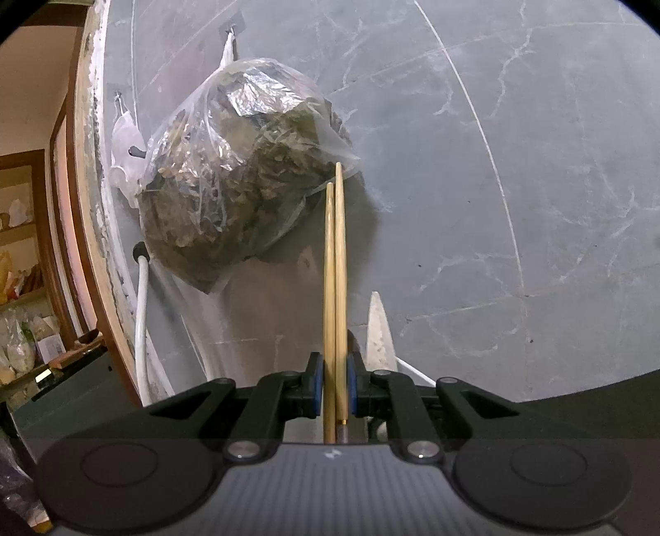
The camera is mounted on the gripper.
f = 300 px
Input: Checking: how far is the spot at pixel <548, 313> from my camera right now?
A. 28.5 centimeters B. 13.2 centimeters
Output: A.
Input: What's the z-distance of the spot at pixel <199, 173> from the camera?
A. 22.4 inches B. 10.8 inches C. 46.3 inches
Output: B.
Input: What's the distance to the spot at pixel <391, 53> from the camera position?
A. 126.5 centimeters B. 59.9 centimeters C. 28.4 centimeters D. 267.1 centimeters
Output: C.
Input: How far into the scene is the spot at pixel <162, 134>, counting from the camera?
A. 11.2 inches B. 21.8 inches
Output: A.
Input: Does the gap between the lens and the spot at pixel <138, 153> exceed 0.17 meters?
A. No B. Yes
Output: B.
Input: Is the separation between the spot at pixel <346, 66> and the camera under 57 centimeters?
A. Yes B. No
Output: A.
